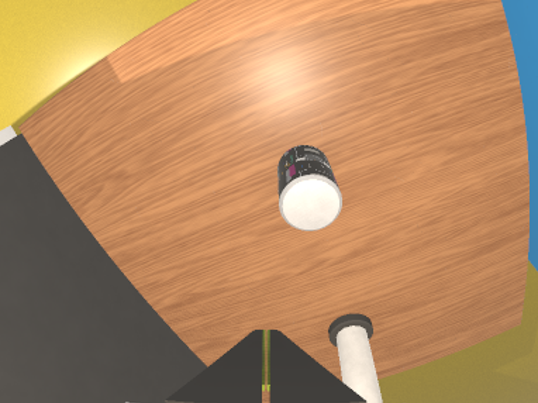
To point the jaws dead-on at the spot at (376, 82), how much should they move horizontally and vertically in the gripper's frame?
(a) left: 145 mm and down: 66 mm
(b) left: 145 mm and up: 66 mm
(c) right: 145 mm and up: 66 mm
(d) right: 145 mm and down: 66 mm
c
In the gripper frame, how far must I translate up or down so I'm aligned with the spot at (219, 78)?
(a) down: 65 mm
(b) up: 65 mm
b
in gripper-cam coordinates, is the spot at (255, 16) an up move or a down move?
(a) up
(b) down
a
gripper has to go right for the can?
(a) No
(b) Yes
b
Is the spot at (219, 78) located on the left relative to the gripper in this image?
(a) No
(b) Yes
b
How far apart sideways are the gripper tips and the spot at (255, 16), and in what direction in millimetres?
Left: 14 mm.
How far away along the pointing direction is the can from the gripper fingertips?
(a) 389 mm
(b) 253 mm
b
